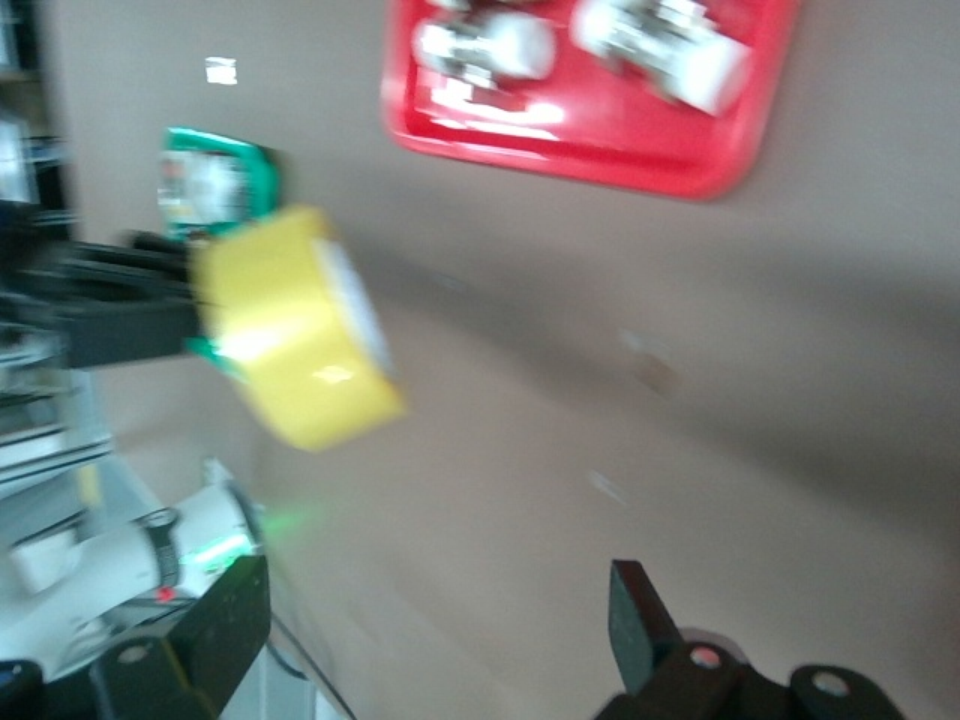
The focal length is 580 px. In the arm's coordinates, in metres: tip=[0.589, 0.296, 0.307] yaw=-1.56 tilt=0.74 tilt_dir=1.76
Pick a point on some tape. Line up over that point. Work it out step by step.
Tape: pixel (288, 318)
Spot straight below the gripper: (769, 366)
Error right in the image ≈ -0.134 m
Error up in the image ≈ 0.054 m
Image right, in the arm's axes = (cos(yaw), sin(yaw)) = (cos(-1.56), sin(-1.56)) = (0.011, -1.000)
Image up, in the arm's axes = (-sin(yaw), cos(yaw)) = (1.000, 0.011)
Move = error right × image right + error up × image up = -0.134 × (0.011, -1.000) + 0.054 × (1.000, 0.011) = (0.053, 0.135) m
Goal = tip + move = (0.589, 0.296) + (0.053, 0.135) = (0.642, 0.431) m
Distance to move = √(0.053² + 0.135²) = 0.145 m
Lined up before moving (within 0.02 m)? 0.145 ≥ 0.02, so no
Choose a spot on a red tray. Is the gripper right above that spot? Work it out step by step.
Red tray: pixel (591, 123)
Spot straight below the gripper: (769, 366)
Error right in the image ≈ -0.141 m
Error up in the image ≈ 0.169 m
Image right, in the arm's axes = (cos(yaw), sin(yaw)) = (cos(-1.56), sin(-1.56)) = (0.011, -1.000)
Image up, in the arm's axes = (-sin(yaw), cos(yaw)) = (1.000, 0.011)
Move = error right × image right + error up × image up = -0.141 × (0.011, -1.000) + 0.169 × (1.000, 0.011) = (0.167, 0.143) m
Goal = tip + move = (0.589, 0.296) + (0.167, 0.143) = (0.756, 0.439) m
Distance to move = √(0.167² + 0.143²) = 0.220 m
Lined up (within 0.02 m)? 0.220 ≥ 0.02, so no
